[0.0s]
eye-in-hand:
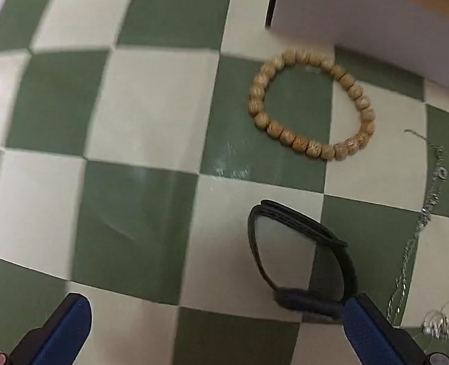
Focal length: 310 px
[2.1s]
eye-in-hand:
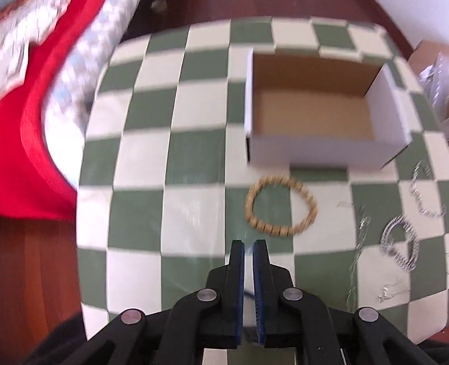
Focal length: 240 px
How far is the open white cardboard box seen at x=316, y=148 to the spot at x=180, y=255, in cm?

about 18.9 cm

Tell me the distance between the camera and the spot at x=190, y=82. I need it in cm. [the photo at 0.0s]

about 18.6 cm

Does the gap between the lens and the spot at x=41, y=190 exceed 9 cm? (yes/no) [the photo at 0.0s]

yes

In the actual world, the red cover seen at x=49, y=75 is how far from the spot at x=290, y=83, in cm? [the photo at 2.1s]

about 42.3 cm

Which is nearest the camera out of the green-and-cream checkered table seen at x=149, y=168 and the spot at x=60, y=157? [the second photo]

the green-and-cream checkered table seen at x=149, y=168

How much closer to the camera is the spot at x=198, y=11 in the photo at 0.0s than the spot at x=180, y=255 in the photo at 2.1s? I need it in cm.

7.2 cm

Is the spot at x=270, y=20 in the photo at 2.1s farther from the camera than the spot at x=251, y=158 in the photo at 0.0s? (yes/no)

yes

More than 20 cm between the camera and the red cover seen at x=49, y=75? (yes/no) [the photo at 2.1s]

yes

